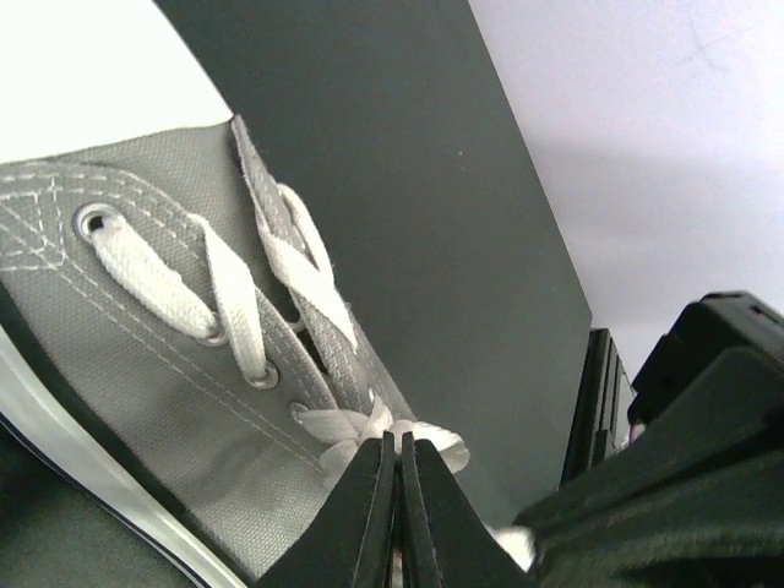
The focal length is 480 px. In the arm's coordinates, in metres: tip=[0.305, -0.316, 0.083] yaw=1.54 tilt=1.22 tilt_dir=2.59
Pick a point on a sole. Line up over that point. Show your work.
Sole: pixel (44, 428)
Where the gripper would land: (257, 480)
Offset right in the image ~ -0.044 m
Offset up in the image ~ 0.006 m
Image right, in the arm's axes = (cos(yaw), sin(yaw)) = (cos(1.54), sin(1.54)) = (0.031, 1.000)
Image up, in the arm's axes = (-sin(yaw), cos(yaw)) = (-1.000, 0.031)
Move = offset right * image right + offset up * image up = -0.044 * (0.031, 1.000) + 0.006 * (-1.000, 0.031) = (-0.007, -0.044) m
New position = tip + move = (0.305, -0.316) + (-0.007, -0.044) = (0.298, -0.360) m
Distance to move = sqrt((-0.007)**2 + (-0.044)**2) = 0.045 m
Lined up before moving (within 0.02 m)? 0.045 >= 0.02, so no
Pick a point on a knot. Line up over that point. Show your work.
Knot: pixel (338, 428)
Where the gripper would land: (257, 480)
Offset right in the image ~ 0.004 m
Offset up in the image ~ 0.010 m
Image right, in the arm's axes = (cos(yaw), sin(yaw)) = (cos(1.54), sin(1.54)) = (0.031, 1.000)
Image up, in the arm's axes = (-sin(yaw), cos(yaw)) = (-1.000, 0.031)
Move = offset right * image right + offset up * image up = 0.004 * (0.031, 1.000) + 0.010 * (-1.000, 0.031) = (-0.010, 0.004) m
New position = tip + move = (0.305, -0.316) + (-0.010, 0.004) = (0.295, -0.312) m
Distance to move = sqrt((-0.010)**2 + 0.004**2) = 0.011 m
Lined up before moving (within 0.02 m)? 0.011 < 0.02, so yes
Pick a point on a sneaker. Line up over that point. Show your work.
Sneaker: pixel (191, 373)
Where the gripper would land: (257, 480)
Offset right in the image ~ -0.024 m
Offset up in the image ~ 0.021 m
Image right, in the arm's axes = (cos(yaw), sin(yaw)) = (cos(1.54), sin(1.54)) = (0.031, 1.000)
Image up, in the arm's axes = (-sin(yaw), cos(yaw)) = (-1.000, 0.031)
Move = offset right * image right + offset up * image up = -0.024 * (0.031, 1.000) + 0.021 * (-1.000, 0.031) = (-0.022, -0.023) m
New position = tip + move = (0.305, -0.316) + (-0.022, -0.023) = (0.283, -0.339) m
Distance to move = sqrt((-0.022)**2 + (-0.023)**2) = 0.032 m
Lined up before moving (within 0.02 m)? 0.032 >= 0.02, so no
